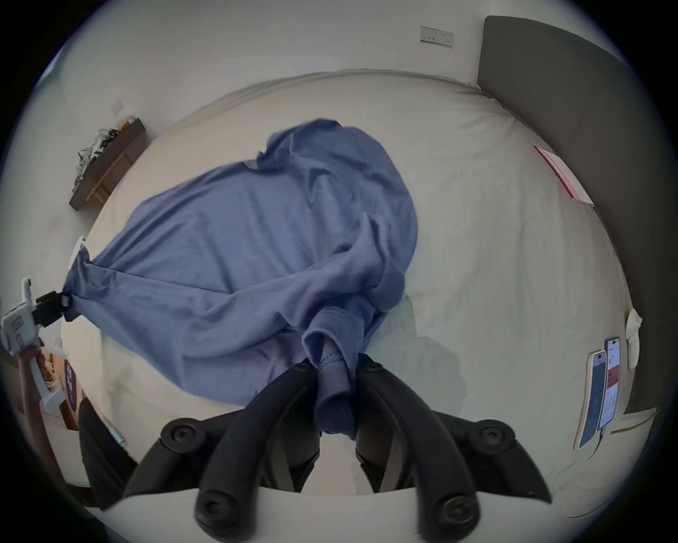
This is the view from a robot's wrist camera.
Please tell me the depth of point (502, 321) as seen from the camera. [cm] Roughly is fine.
16 centimetres
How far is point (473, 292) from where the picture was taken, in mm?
180 millimetres
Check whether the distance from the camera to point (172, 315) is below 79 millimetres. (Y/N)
N
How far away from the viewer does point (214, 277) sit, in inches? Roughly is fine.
8 inches
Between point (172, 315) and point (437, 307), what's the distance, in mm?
305 millimetres
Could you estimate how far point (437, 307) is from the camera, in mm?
179 millimetres
